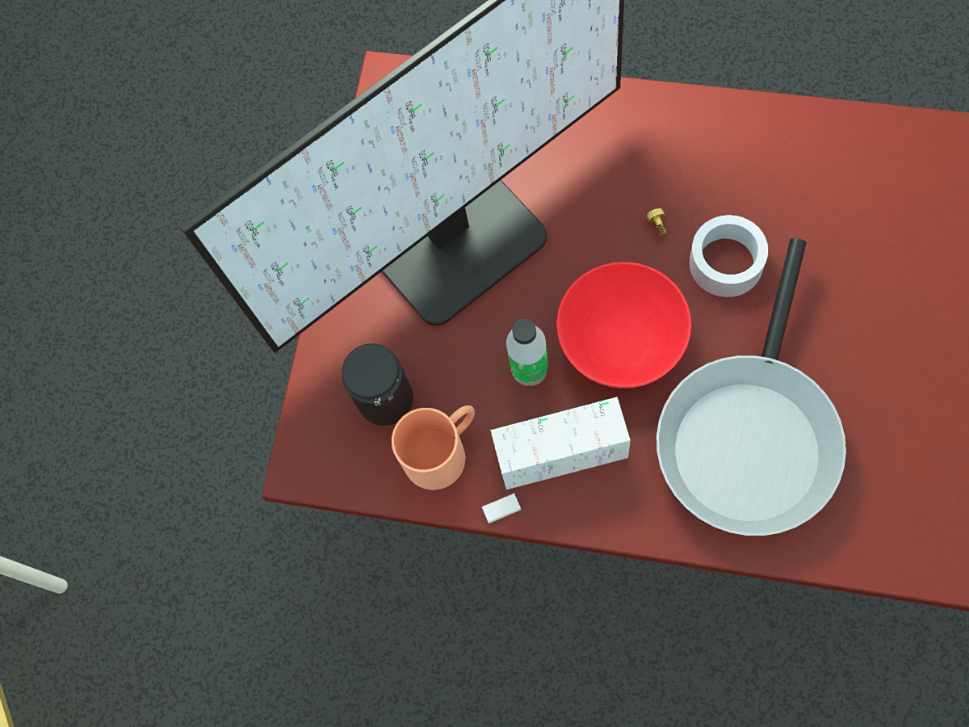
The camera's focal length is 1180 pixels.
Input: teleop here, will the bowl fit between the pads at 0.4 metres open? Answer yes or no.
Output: Yes
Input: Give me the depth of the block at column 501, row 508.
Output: About 1.56 metres
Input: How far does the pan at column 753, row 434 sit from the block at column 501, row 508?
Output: About 0.35 metres
